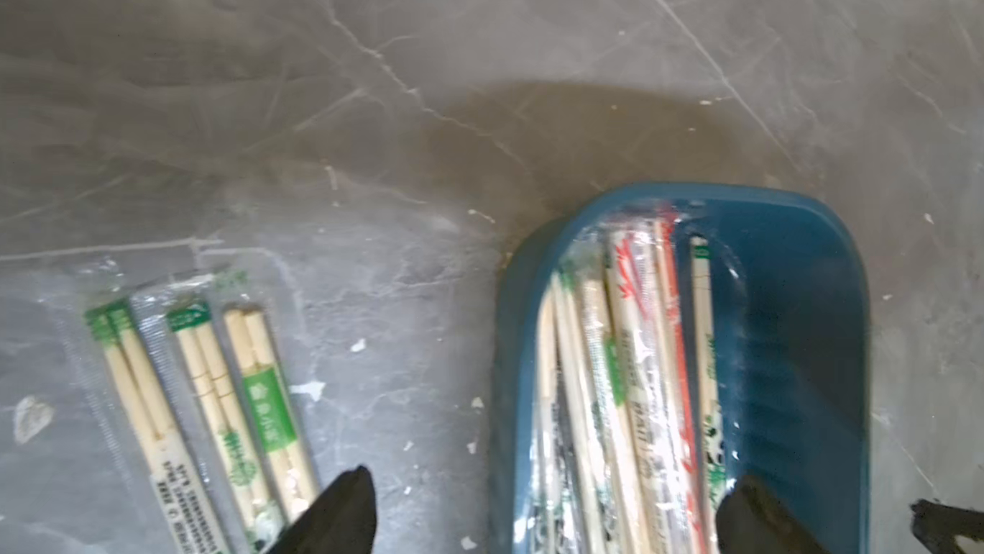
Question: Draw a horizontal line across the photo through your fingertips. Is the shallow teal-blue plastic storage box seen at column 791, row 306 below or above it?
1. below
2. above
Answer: 2. above

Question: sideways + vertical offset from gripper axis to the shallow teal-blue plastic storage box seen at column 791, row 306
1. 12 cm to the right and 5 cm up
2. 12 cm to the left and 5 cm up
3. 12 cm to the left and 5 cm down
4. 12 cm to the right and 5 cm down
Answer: 4. 12 cm to the right and 5 cm down

